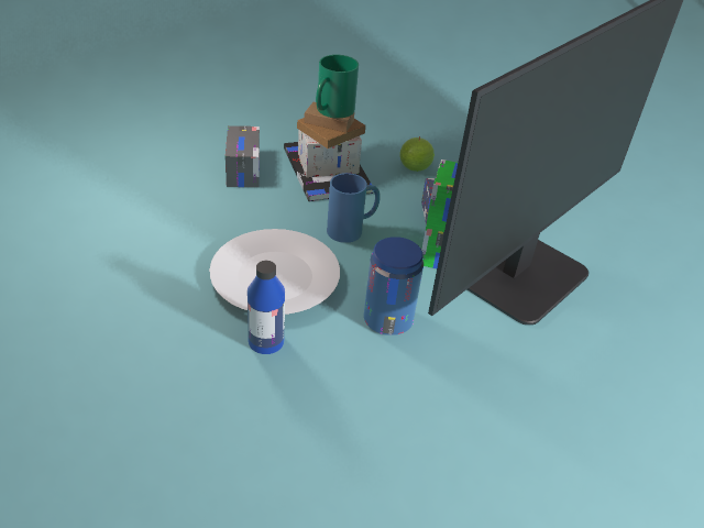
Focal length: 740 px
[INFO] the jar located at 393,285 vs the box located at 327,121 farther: box
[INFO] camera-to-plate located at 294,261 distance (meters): 1.36
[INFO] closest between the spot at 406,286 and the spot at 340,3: spot at 406,286
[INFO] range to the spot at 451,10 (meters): 2.34
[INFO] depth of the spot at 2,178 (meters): 1.49
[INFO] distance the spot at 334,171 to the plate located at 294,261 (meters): 0.28
